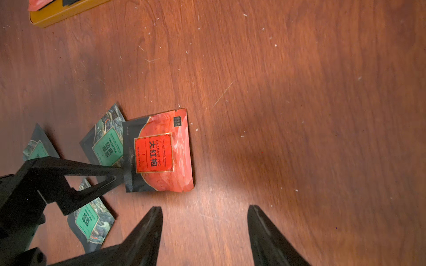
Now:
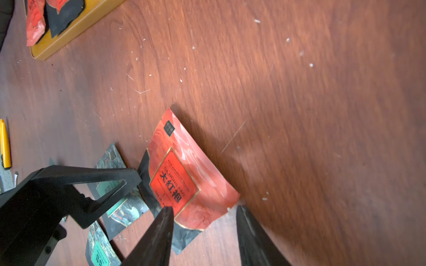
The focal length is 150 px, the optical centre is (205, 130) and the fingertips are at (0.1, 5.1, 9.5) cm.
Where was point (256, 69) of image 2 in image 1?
[243, 47]
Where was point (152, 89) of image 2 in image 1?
[160, 58]
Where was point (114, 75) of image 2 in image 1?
[125, 46]
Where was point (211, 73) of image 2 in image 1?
[210, 47]
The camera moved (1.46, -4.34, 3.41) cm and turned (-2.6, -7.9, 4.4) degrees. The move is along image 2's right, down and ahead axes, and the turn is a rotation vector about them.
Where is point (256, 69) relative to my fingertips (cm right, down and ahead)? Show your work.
In image 1: (243, 47)
Lens distortion: small, but non-square pixels can throw off triangulation
Depth by eye ≈ 8.8 cm
Right of the camera ≈ 3.0 cm
Down from the camera ≈ -3.3 cm
Offset = (right, down, depth) - fingertips = (3.0, -3.3, 8.8) - (0.1, 5.1, 9.5) = (2.9, -8.4, -0.7) cm
If I closed now, would that point be between the fingertips? no
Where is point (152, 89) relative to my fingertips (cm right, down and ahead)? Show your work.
In image 1: (160, 58)
Lens distortion: small, but non-square pixels can throw off triangulation
Depth by eye ≈ 12.9 cm
Right of the camera ≈ -4.6 cm
Down from the camera ≈ -3.3 cm
Offset = (right, down, depth) - fingertips = (-4.6, -3.3, 12.9) - (0.1, 5.1, 9.5) = (-4.7, -8.4, 3.4) cm
If I closed now, would that point be between the fingertips? no
